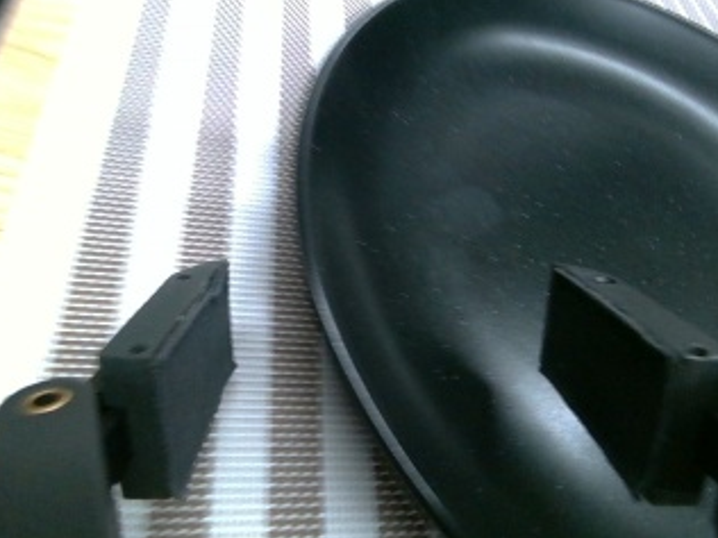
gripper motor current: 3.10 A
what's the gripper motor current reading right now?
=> the gripper motor current is 3.10 A.
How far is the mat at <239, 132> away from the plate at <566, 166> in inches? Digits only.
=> 4.2
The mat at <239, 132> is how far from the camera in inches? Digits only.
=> 5.5
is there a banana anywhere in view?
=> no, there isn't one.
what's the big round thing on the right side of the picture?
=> it's a dark, shiny plate with a raised rim.
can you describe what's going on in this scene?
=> a dark plate sits on a striped woven mat, with a light yellowish surface showing at the upper left. the two black gripper fingers are in view near the bottom, one on each side, and nothing is being held between them.
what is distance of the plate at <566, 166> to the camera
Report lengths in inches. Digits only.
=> 6.6
